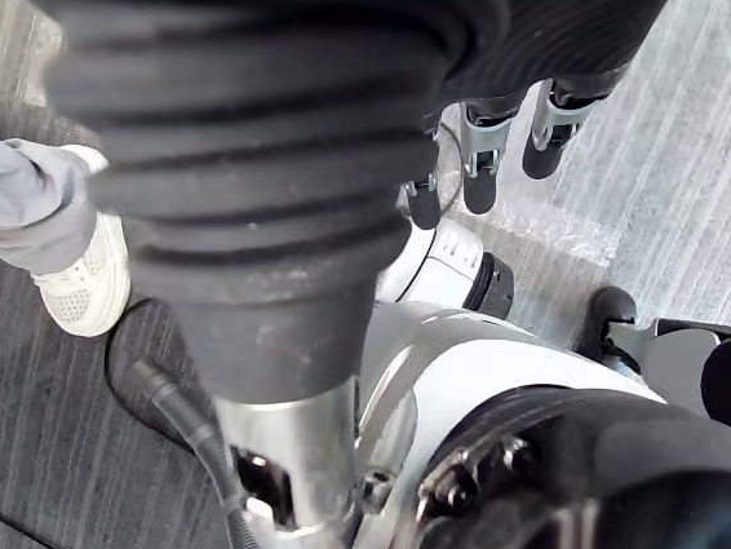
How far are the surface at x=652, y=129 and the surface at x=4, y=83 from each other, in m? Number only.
0.943
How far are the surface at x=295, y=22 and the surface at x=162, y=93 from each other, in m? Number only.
0.016
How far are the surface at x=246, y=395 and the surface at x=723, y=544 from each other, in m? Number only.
0.087
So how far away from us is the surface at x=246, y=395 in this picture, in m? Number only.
0.060
